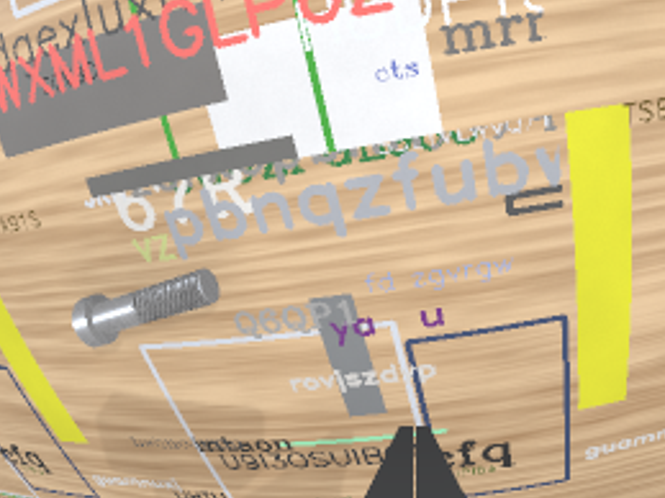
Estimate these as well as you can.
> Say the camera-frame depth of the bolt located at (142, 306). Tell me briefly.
Approximately 17.9 cm.
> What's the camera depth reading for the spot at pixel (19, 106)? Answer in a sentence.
It's 16.6 cm away.
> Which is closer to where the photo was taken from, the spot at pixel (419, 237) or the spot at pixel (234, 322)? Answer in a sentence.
It looks like the spot at pixel (419, 237) is nearer.
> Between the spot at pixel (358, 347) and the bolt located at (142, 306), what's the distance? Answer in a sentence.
It comes to 7.5 cm.
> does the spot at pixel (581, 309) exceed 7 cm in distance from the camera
yes
